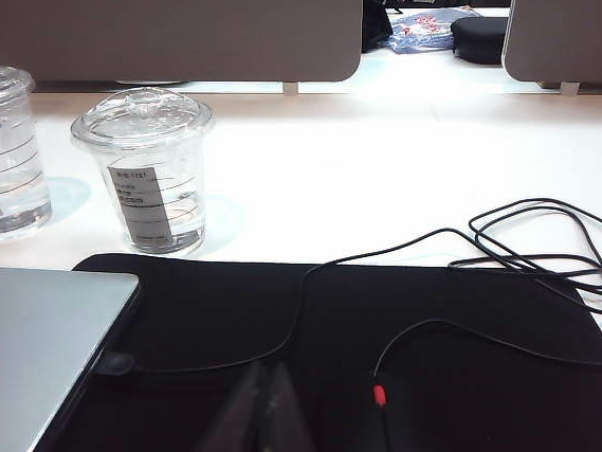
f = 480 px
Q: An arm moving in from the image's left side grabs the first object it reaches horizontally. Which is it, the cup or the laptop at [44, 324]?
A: The laptop
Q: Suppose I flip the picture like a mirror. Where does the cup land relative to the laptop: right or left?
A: Left
